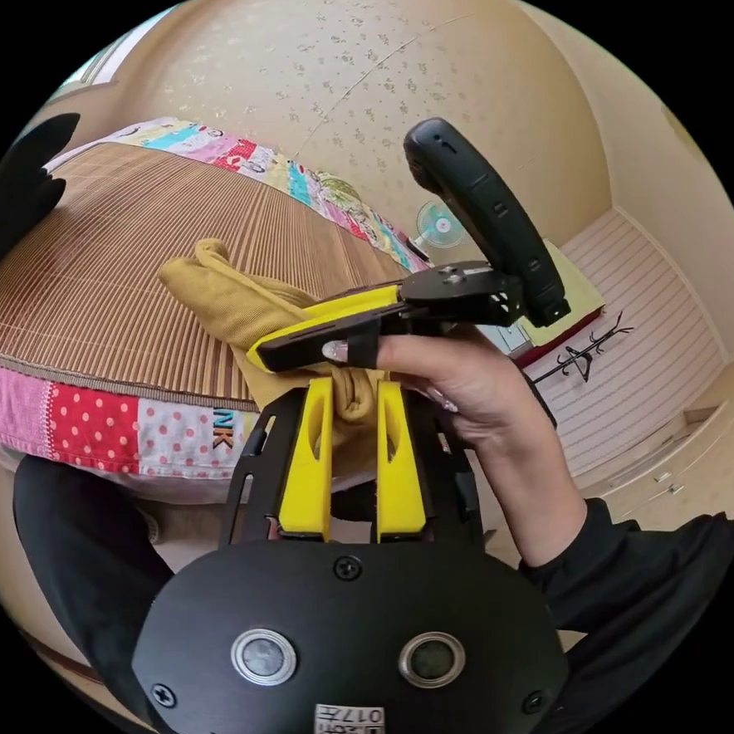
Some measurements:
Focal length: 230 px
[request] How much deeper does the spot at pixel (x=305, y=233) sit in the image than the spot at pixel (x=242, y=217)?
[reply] Approximately 0.16 m
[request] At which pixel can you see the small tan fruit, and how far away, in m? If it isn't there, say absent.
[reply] absent
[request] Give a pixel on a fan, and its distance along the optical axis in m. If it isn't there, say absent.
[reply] (x=438, y=225), 1.47 m
